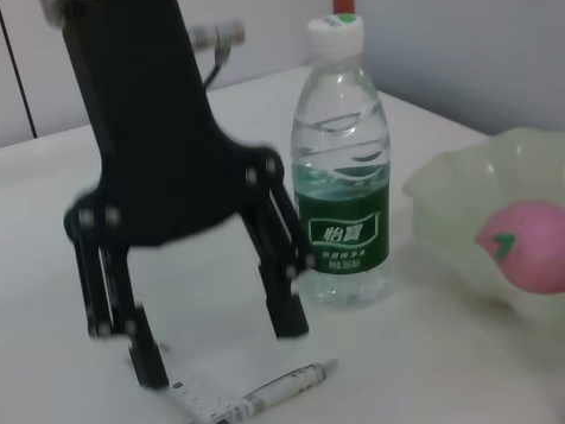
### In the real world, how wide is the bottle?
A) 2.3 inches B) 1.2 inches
A

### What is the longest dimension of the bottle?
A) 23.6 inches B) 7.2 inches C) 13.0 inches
B

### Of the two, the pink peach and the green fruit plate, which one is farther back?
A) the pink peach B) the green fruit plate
B

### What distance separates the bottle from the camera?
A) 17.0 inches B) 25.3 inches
A

